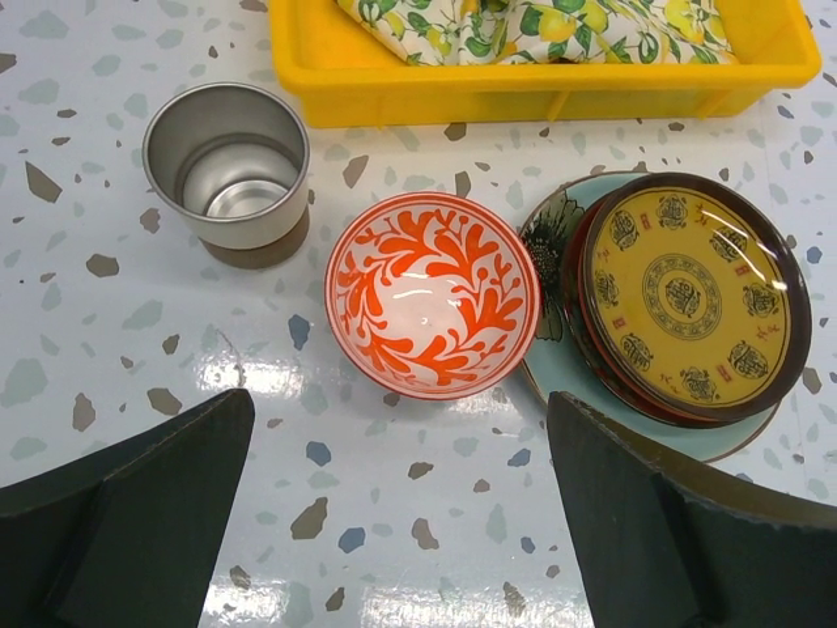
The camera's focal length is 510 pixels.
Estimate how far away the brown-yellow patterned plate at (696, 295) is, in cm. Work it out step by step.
True size ~ 15.0 cm
Edges: (637, 179), (754, 413)
Size in the image = sqrt((754 - 637)**2 + (413 - 179)**2) = 262 px
Distance from the camera = focal length * true size / size in the image = 510 * 15.0 / 262 = 29.2 cm
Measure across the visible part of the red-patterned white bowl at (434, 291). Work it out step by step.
True size ~ 11.3 cm
Edges: (326, 296), (539, 296)
Size in the image = 539 - 326 = 213 px
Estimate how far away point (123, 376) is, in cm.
28.8
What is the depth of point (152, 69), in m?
0.341
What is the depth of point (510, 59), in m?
0.312
